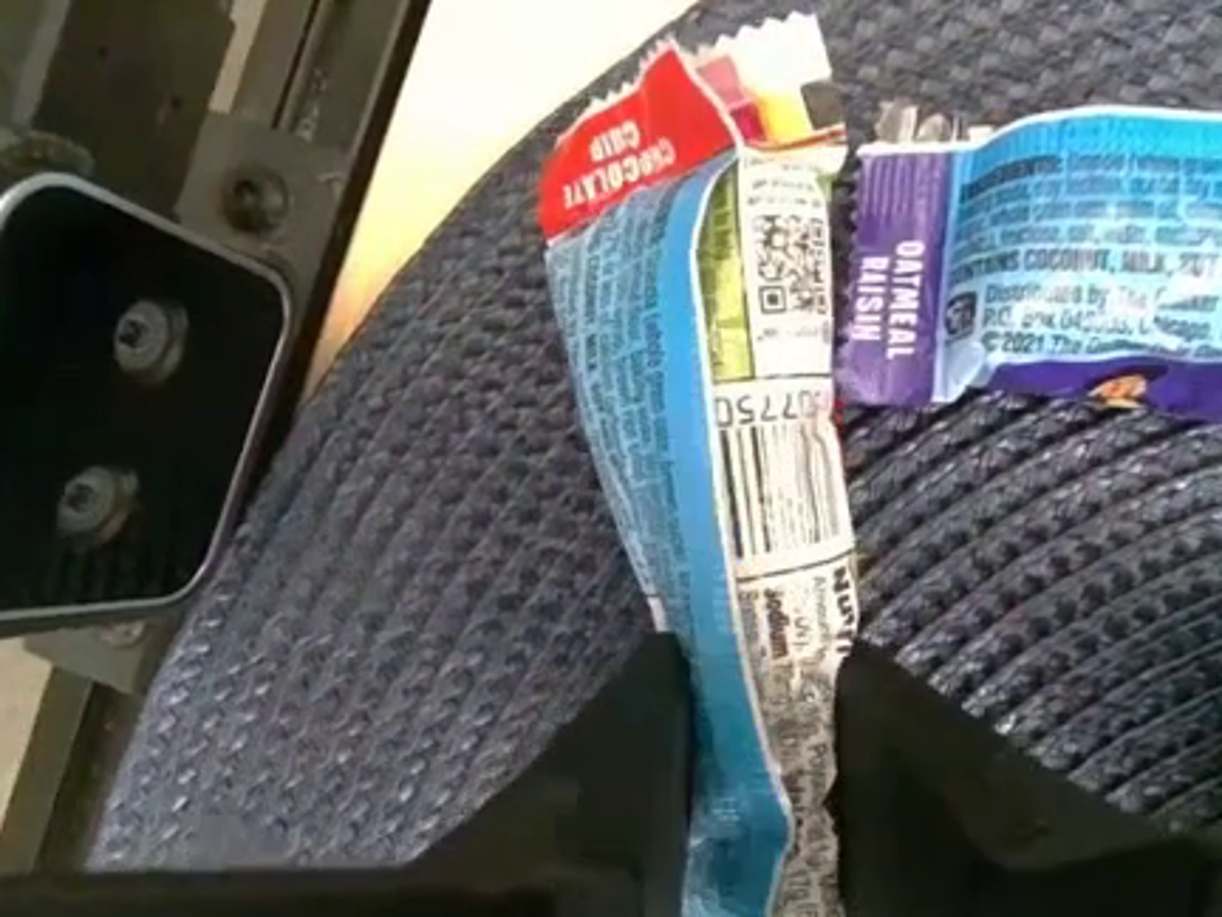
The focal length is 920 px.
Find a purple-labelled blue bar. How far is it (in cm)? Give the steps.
Position in the image: (1183, 239)
Edges: (1191, 417), (1218, 113)
Size in the image = √((1218 - 1191)² + (417 - 113)²) = 305 px
True size ≈ 3.2 cm
Distance = focal length · true size / size in the image = 920 · 3.2 / 305 = 9.7 cm
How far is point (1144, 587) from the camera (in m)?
0.113
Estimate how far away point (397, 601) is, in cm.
12.3
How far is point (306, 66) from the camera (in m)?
0.122
